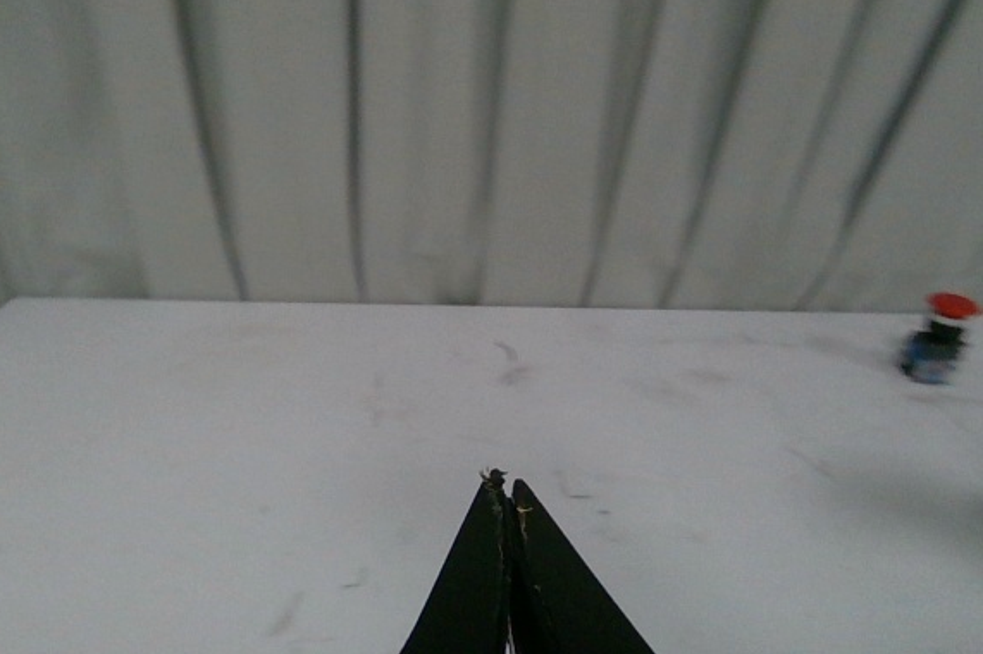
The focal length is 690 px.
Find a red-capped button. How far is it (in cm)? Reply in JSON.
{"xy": [940, 333], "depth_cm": 58.2}
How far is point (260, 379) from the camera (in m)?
0.593
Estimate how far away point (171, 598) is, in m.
0.400
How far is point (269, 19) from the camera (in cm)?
54.2
